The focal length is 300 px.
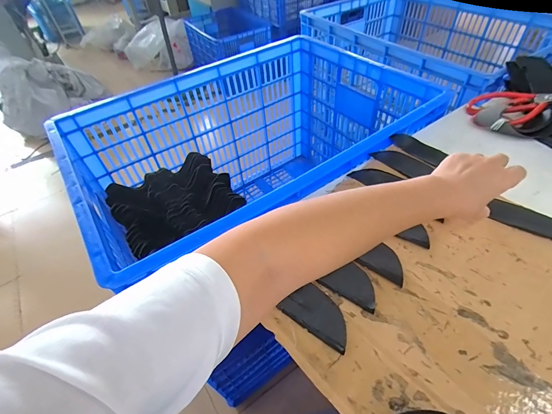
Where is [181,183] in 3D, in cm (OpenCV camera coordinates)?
(-24.0, -6.1, 75.3)

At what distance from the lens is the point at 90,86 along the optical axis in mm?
2199

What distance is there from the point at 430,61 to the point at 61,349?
817mm

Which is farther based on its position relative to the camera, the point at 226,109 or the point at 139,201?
the point at 226,109

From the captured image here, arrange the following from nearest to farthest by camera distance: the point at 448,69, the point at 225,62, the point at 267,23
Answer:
1. the point at 448,69
2. the point at 225,62
3. the point at 267,23

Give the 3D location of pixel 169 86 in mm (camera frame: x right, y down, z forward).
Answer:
(-248, -282, 688)

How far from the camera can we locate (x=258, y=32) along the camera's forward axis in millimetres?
2143

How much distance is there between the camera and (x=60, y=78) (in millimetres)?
2025

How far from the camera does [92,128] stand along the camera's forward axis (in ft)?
2.105

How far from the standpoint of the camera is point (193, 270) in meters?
0.186

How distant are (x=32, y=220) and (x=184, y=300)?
1907 millimetres

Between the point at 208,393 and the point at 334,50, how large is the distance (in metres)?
1.045

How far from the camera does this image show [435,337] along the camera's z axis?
0.293 m

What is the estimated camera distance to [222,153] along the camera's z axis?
2.891 feet

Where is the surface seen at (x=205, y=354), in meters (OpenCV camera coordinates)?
(-0.042, 0.088, 0.176)

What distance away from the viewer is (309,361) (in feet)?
0.937

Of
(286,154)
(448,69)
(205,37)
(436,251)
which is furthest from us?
(205,37)

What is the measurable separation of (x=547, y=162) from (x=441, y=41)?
0.855 metres

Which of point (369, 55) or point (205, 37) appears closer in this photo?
point (369, 55)

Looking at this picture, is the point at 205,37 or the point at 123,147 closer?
the point at 123,147

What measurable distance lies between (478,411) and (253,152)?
81.9cm

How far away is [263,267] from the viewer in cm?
21.3

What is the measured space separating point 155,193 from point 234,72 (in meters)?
0.367
